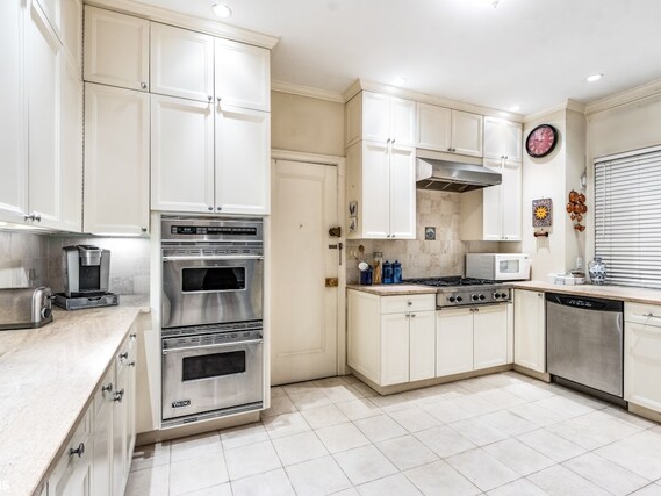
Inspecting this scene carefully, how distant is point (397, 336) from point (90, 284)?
7.77 feet

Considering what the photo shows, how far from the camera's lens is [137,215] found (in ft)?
7.45

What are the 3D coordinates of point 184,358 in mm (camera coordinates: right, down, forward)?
(-999, 754, 2386)

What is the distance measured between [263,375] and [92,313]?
120cm

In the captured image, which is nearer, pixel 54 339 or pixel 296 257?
pixel 54 339

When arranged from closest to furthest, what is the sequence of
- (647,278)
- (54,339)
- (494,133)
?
(54,339)
(647,278)
(494,133)

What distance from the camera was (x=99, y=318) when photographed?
1873 mm

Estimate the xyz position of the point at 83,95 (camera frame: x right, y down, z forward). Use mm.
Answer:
(-1512, -930, 2133)

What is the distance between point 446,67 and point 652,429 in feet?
10.5

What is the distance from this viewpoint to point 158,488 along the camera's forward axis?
1908mm

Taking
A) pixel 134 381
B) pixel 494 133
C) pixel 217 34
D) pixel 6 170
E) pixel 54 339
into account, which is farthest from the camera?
pixel 494 133

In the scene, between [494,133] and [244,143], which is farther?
[494,133]

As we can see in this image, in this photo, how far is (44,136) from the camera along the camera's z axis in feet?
5.22

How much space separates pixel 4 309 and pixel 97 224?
0.71 meters

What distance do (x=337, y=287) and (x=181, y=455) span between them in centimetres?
192

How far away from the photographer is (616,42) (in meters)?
2.61

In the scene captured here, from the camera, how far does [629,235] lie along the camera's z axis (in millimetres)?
3466

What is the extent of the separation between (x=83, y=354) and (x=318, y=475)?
146 cm

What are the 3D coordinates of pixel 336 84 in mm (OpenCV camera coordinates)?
(55, -1559, 3334)

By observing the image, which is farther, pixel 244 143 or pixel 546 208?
pixel 546 208

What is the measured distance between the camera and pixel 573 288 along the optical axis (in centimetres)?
325

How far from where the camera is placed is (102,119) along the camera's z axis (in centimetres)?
219

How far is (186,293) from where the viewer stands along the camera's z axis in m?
2.39
